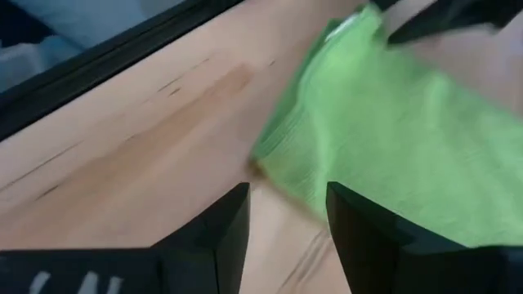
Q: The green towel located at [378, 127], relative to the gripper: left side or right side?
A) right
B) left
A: A)
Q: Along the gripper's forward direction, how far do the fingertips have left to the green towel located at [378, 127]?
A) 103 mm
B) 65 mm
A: B)
